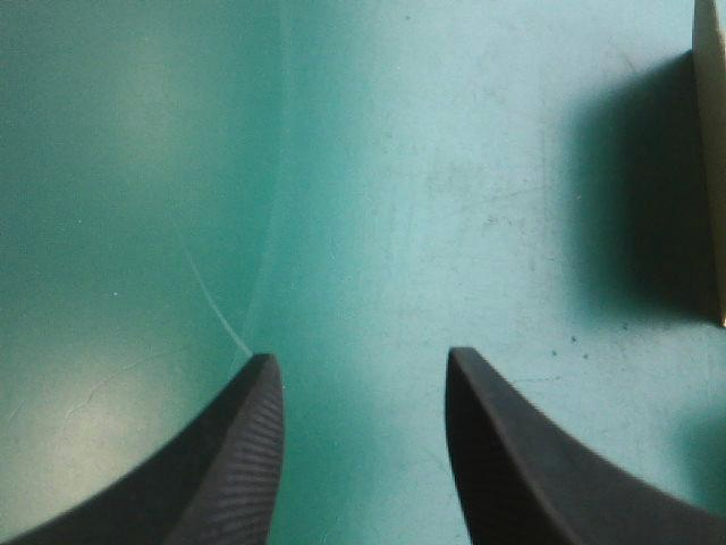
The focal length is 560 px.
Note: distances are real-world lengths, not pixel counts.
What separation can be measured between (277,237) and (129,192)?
3.51 inches

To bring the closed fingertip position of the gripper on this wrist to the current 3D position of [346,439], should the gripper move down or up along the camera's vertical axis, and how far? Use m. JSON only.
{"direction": "down", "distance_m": 0.069}

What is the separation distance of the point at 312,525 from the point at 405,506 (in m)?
0.05

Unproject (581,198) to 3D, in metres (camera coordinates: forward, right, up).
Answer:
(0.332, 0.131, 0.027)

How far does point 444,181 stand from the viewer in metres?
0.33

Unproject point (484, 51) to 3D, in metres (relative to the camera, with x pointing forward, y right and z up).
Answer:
(0.357, 0.080, 0.122)

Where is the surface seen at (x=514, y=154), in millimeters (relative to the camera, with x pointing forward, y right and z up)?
(338, 94, 54)

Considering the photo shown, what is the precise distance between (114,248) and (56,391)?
79mm

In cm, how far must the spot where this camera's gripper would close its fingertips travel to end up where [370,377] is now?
18.3

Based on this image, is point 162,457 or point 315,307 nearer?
point 162,457

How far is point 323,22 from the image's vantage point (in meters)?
0.36

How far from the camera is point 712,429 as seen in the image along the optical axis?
0.30 m

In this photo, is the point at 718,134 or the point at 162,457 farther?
the point at 718,134

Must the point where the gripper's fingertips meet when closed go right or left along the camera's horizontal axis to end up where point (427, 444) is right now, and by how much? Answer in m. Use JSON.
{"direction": "right", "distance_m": 0.034}

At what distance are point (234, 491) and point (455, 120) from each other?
0.29m

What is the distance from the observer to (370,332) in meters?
0.30

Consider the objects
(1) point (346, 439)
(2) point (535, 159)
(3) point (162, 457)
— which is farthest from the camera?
(2) point (535, 159)

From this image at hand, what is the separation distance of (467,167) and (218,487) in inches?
11.24

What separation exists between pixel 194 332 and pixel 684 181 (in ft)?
0.97

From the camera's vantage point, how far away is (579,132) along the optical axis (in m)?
0.34

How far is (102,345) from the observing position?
0.30 meters

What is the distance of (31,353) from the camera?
29.8 cm

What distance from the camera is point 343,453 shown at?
0.944 ft

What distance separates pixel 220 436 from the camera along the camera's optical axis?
3.32 inches

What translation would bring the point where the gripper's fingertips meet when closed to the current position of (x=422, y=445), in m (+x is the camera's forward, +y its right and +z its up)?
(0.170, 0.031, -0.072)

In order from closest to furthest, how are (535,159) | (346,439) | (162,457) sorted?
(162,457), (346,439), (535,159)

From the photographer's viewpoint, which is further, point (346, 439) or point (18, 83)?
point (18, 83)
